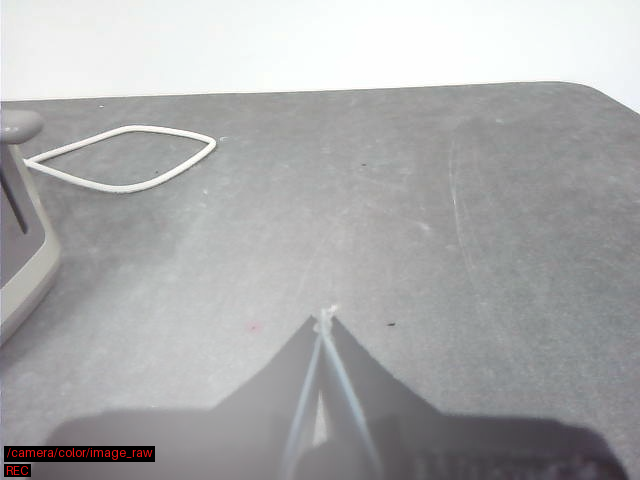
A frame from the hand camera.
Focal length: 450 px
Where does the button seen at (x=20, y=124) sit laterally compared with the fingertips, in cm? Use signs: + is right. -16.4
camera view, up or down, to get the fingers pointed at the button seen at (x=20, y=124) up
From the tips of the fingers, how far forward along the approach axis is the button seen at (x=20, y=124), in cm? 13.2
